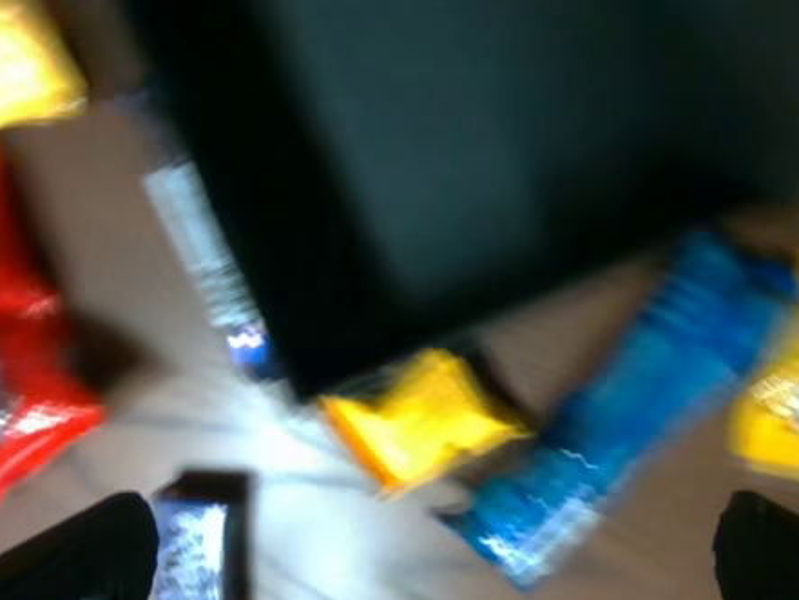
After mirroring the image horizontally, which of the two has the smaller x coordinate, the small yellow packet at (430,426) or the long blue packet at (689,350)?
A) the small yellow packet
B) the long blue packet
B
Which would be the incorrect pick if the instruction was 'take the one on the left in this view', the long blue packet at (689,350) or the small yellow packet at (430,426)?
A) the small yellow packet
B) the long blue packet
B
